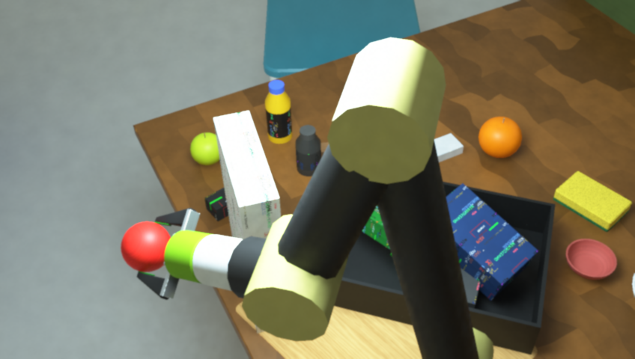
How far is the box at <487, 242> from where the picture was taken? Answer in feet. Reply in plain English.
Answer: Around 3.8 ft.
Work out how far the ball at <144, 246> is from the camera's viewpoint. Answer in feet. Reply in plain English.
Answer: Depth: 2.9 ft.
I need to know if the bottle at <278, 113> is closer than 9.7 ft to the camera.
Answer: Yes
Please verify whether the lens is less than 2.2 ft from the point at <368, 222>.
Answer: No
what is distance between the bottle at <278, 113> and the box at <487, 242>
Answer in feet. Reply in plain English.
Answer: 1.6 ft
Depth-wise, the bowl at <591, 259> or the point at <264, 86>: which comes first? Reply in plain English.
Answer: It looks like the bowl at <591, 259> is nearer.
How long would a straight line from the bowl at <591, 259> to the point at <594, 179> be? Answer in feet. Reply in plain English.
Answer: It comes to 0.7 ft.
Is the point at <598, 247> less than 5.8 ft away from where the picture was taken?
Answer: Yes
